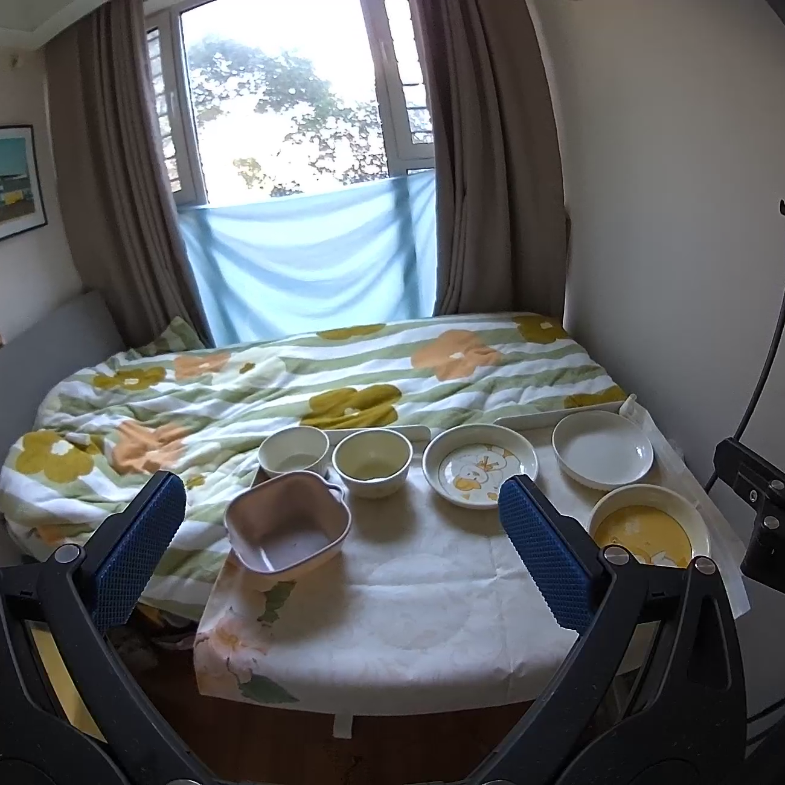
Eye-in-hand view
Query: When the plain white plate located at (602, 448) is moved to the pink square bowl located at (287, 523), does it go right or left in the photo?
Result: Left
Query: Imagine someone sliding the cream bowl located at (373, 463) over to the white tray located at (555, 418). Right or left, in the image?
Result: Right
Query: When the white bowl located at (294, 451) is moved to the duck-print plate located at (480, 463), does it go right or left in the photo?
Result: Right
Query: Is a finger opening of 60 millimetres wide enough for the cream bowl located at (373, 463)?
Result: No
